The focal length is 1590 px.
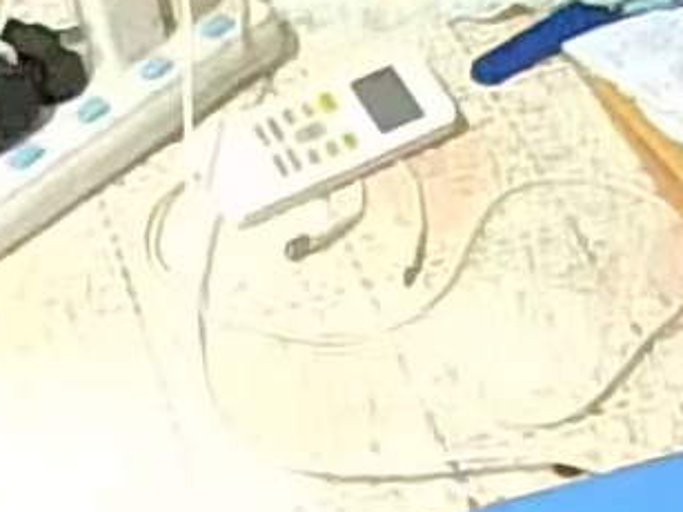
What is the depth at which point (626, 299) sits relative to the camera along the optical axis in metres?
0.764

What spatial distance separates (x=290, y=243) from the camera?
786 millimetres

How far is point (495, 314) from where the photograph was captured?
75.9cm

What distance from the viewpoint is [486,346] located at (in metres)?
0.747

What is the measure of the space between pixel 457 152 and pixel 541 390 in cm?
15.1

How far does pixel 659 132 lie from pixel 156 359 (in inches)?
11.23

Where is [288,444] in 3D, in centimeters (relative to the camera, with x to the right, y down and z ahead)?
(-2.4, 8.4, 71.9)

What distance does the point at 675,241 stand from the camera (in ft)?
2.575

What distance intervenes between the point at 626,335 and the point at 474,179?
0.117m

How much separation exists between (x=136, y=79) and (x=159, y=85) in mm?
12

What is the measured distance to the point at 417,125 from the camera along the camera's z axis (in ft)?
2.673

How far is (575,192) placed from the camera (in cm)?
80.5

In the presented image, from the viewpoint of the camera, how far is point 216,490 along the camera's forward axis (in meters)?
0.704

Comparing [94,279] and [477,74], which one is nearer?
[94,279]

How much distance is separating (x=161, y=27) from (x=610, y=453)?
0.322m

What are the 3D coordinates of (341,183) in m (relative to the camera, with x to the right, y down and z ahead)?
(0.000, -0.037, 0.808)

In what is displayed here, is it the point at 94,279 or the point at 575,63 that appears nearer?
the point at 94,279

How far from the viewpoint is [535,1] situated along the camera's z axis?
2.883 feet

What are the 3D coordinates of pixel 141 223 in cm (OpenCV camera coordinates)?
(-10.1, -1.6, 79.7)

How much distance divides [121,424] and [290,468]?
0.081m
